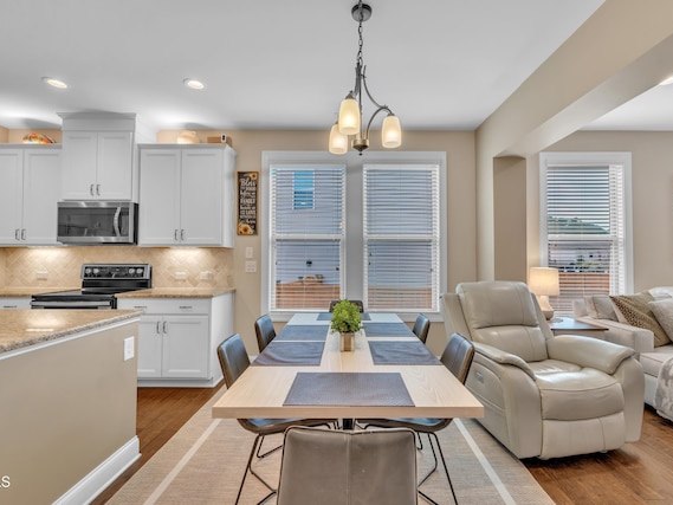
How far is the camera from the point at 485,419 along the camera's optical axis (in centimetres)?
253

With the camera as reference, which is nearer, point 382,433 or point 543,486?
point 382,433

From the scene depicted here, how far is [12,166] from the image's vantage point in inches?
160

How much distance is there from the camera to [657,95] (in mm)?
3235

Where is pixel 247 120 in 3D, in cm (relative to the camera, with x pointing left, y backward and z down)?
(94, -400, -141)

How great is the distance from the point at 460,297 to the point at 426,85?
5.94ft

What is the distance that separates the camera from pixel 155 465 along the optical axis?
232 centimetres

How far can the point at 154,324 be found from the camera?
3.70 m

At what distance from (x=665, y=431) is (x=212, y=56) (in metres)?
4.32

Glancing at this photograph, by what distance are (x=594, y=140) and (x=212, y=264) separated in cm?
456

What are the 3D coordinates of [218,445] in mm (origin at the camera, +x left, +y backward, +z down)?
(795, -2555, 1301)

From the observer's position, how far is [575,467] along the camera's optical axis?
7.22 feet

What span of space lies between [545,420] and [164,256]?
3922 mm

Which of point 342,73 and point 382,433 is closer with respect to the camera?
point 382,433

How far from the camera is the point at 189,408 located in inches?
127

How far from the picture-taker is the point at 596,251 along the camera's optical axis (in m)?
4.13

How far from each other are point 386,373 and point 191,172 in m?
3.26

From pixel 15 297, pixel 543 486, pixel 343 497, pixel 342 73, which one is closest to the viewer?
pixel 343 497

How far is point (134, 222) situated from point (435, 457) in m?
3.58

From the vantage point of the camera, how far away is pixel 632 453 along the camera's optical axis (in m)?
2.35

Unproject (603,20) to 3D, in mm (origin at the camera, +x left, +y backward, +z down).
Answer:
(-1539, -2094, -1334)

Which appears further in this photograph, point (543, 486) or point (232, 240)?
point (232, 240)

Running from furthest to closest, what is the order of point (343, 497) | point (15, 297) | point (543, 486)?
point (15, 297) → point (543, 486) → point (343, 497)
